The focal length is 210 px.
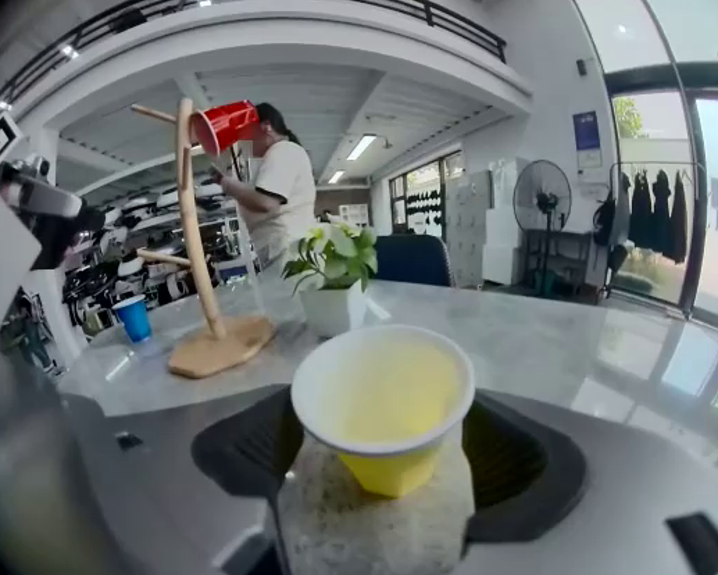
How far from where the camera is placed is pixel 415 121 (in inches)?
116.14

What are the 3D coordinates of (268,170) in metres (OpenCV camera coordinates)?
(-0.357, -0.447, 0.721)

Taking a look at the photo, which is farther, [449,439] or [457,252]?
[457,252]

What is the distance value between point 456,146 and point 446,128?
400mm

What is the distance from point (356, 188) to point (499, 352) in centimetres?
615.8

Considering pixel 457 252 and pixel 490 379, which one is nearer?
pixel 490 379

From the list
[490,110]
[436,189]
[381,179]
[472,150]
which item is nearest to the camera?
[490,110]

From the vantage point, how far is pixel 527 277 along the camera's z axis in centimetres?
222.0

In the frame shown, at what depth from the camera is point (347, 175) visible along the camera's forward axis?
213.45 inches

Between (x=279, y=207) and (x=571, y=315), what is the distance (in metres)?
0.962

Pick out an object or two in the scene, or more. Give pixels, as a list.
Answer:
- yellow cup [383,406]

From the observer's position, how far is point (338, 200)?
567.8cm

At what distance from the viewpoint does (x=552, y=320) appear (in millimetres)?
226

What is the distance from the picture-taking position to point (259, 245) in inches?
36.27

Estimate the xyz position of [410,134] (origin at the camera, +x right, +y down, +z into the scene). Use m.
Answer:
(0.940, -3.039, 3.460)

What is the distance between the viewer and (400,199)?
5.431 metres

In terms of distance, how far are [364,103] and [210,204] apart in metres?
2.190

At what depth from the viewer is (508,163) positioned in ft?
6.804
